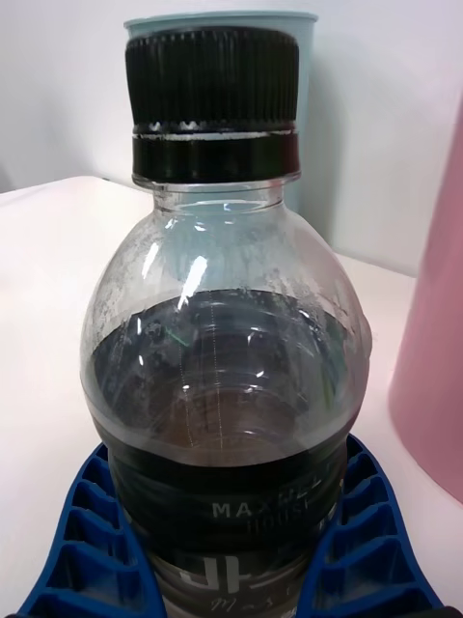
Weighing the spot at pixel (377, 273) against the spot at pixel (35, 442) for camera distance, the nearer is the spot at pixel (35, 442).
Ranking the spot at pixel (358, 434) and the spot at pixel (445, 466) by depth, the farther comes out as the spot at pixel (358, 434).
Along the camera's viewing axis, the spot at pixel (431, 376) is 188 mm out.
The range from the camera to the spot at pixel (406, 163) is 355 mm.
Between the spot at pixel (358, 434) and the spot at pixel (35, 442), the distance is 199 mm.
From the lens, the spot at pixel (52, 321) is about 345 mm away.
